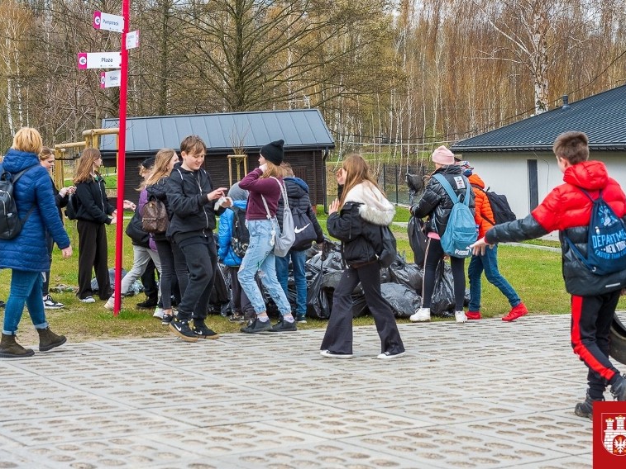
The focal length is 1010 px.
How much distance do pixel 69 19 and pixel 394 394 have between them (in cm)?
2644

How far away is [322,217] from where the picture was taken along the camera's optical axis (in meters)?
30.6

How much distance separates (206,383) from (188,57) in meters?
30.6

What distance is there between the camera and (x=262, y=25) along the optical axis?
38.3m

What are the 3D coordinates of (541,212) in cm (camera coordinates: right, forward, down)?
(141, 621, -14)

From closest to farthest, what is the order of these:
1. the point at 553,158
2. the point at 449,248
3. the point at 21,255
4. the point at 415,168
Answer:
the point at 21,255
the point at 449,248
the point at 553,158
the point at 415,168

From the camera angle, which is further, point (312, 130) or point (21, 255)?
point (312, 130)

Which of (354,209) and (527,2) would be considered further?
(527,2)

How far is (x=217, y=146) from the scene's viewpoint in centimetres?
3177

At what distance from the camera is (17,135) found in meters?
8.34

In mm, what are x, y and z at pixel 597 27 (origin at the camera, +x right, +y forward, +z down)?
(11224, 39619, -8174)

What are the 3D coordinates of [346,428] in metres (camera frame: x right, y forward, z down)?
(0.19, 5.93, 1.14)

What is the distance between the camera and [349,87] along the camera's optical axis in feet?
126

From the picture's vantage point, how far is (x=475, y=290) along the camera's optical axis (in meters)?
11.1

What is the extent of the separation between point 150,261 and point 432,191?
3222 mm

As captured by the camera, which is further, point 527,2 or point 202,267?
point 527,2

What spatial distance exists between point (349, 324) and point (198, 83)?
98.8 feet

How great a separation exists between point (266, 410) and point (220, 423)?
18.7 inches

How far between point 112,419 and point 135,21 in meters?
30.7

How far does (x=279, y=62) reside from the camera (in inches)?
1983

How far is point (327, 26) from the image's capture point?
37.4 m

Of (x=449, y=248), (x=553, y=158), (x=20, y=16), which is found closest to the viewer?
(x=449, y=248)

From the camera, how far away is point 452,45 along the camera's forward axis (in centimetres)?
4062
